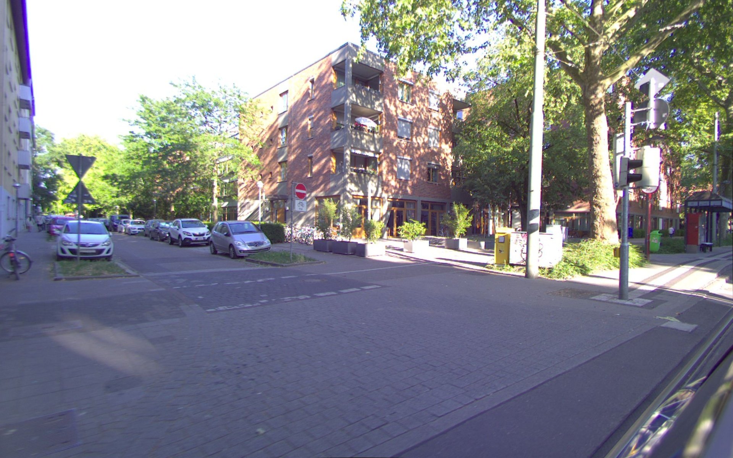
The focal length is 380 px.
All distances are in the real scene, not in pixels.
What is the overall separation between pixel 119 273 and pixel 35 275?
204 cm

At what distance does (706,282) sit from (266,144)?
109 feet

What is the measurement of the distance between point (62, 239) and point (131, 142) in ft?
109

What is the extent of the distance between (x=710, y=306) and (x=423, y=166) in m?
25.7

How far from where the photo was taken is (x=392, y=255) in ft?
54.1

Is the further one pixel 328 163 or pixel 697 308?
pixel 328 163

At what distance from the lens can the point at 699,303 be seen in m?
7.25

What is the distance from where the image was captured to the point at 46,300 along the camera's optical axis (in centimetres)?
694

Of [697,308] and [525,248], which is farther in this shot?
[525,248]

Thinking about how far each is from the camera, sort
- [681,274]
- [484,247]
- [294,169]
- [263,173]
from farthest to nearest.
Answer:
[263,173] > [294,169] > [484,247] > [681,274]

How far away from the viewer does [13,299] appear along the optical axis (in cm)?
696

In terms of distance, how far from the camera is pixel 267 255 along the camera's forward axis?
15398 mm

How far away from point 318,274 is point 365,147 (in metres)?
18.5

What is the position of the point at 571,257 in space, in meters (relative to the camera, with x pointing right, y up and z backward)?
(6.47, -0.96, -11.69)

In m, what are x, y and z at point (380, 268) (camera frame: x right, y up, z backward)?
(0.64, -1.39, -12.56)

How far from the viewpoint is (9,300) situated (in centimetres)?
691

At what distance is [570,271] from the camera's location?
11.0 m

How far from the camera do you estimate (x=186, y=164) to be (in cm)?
2989

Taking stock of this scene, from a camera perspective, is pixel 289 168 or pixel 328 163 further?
pixel 289 168

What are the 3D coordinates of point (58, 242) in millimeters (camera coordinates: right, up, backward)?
(-10961, -606, -13695)

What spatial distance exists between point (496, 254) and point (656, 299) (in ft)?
18.3

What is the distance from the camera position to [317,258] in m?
15.5

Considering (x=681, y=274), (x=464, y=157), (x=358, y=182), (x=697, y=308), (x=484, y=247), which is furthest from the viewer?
(x=464, y=157)
